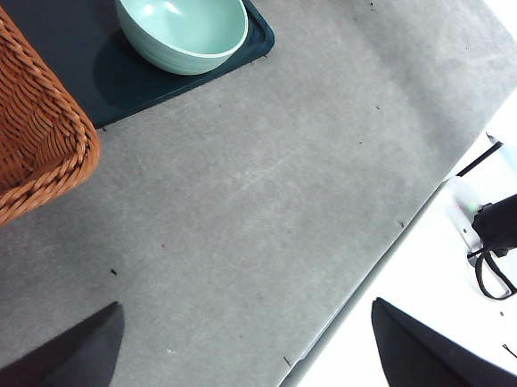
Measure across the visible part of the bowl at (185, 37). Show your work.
Real size ≈ 10.3 cm
Edges: (127, 37), (245, 37)
Size in the image = 245 - 127 = 118 px
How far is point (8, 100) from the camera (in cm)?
28.1
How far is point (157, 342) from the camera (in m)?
0.299
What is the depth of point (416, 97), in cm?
57.4
